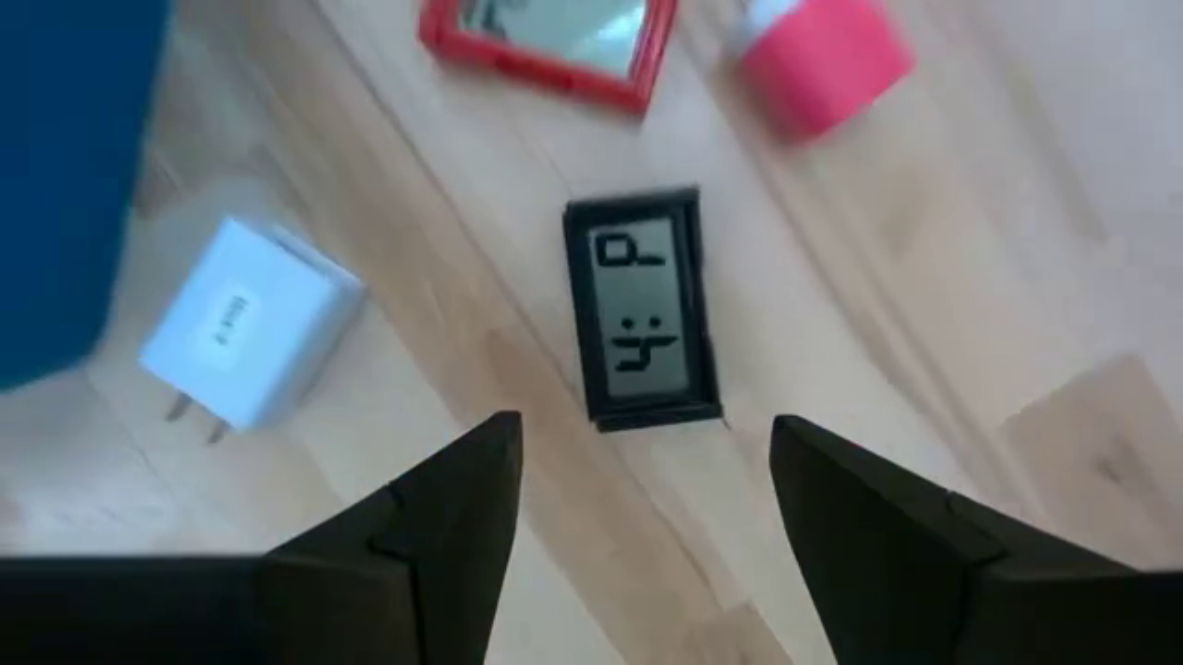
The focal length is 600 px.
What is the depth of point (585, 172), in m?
0.167
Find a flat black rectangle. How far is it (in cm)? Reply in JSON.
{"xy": [644, 307], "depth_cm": 15.6}
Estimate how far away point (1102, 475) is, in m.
0.173
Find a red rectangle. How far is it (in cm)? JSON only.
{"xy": [551, 37], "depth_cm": 16.2}
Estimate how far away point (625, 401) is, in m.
0.160
